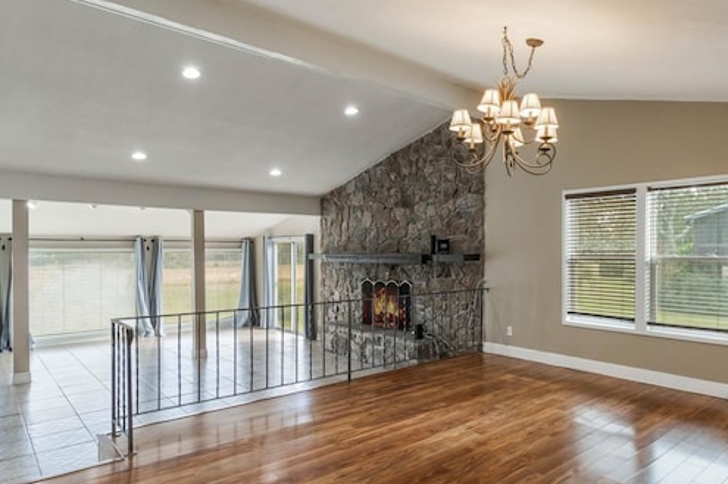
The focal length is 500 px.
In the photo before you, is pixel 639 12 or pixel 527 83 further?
pixel 527 83

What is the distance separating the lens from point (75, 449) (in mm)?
4378

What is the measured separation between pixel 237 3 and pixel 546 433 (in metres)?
4.02

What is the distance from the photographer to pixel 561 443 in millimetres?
3436

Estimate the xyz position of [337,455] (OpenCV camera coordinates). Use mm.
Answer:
(-175, 1443, 3316)

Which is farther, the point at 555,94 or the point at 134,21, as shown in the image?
the point at 555,94

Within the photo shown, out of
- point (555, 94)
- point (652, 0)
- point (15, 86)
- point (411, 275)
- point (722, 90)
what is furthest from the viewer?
point (411, 275)

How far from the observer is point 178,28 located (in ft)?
12.6

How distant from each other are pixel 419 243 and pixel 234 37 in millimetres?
4379

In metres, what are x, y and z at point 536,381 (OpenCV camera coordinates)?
(1.79, 1.46, 5.04)

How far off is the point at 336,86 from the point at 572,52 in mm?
2725

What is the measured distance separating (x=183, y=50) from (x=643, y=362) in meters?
5.43

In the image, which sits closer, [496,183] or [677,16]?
[677,16]

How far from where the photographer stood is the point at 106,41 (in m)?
4.32

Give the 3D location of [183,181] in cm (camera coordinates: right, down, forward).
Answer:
(-283, -94, 800)

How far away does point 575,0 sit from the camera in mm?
2728

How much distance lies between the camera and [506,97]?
11.5 feet

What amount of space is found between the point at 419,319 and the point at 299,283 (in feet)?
13.1

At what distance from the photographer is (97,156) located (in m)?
6.57

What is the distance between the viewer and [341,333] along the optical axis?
8.84m

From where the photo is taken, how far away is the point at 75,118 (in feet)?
18.1

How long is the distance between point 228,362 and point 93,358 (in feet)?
8.18

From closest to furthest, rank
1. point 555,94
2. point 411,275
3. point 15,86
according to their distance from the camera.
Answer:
point 15,86 < point 555,94 < point 411,275
